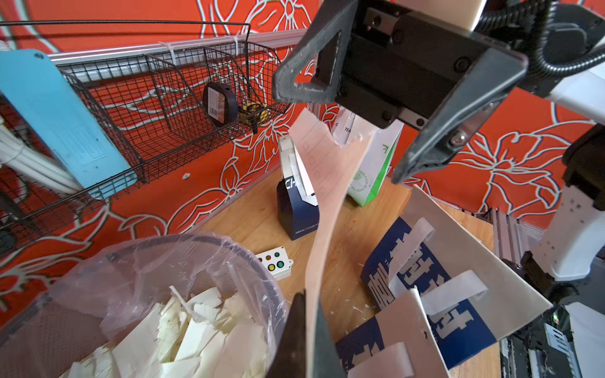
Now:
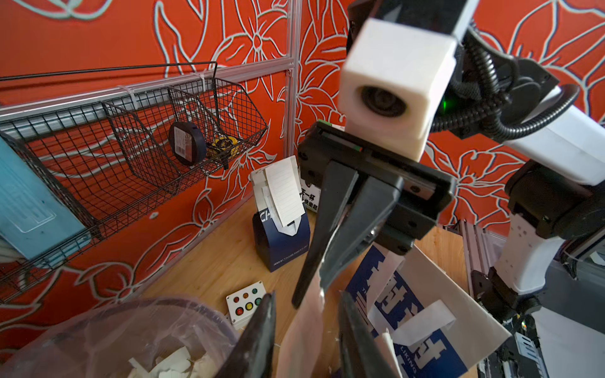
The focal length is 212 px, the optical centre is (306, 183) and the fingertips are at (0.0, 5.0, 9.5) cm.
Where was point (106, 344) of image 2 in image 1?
[151, 268]
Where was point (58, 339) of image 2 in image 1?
[112, 258]
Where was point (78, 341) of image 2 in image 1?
[128, 262]
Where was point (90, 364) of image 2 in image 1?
[138, 283]
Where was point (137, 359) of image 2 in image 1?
[176, 288]
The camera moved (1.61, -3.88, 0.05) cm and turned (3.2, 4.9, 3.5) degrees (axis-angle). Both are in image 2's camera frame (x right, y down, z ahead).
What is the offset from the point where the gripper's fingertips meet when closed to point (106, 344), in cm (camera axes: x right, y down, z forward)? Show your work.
In image 1: (151, 268)
Lens distortion: small, but non-square pixels can throw off triangulation
Depth ≈ 20.6 cm
Right of the camera ≈ -19.5 cm
Down from the camera ≈ 14.7 cm
From the fingertips = (right, down, depth) - fingertips = (-19.5, 14.7, 20.6) - (0.0, 5.0, 9.5) = (-19.5, 9.7, 11.1) cm
Would the fingertips close on that exact spot? no
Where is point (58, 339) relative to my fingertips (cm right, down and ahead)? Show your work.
In image 1: (112, 258)
Lens distortion: small, but non-square pixels can throw off triangulation
Depth ≈ 19.6 cm
Right of the camera ≈ -22.9 cm
Down from the camera ≈ 13.6 cm
From the fingertips = (right, down, depth) - fingertips = (-22.9, 13.6, 19.6) - (0.0, 5.0, 9.5) = (-22.9, 8.6, 10.1) cm
Would the fingertips close on that exact spot? no
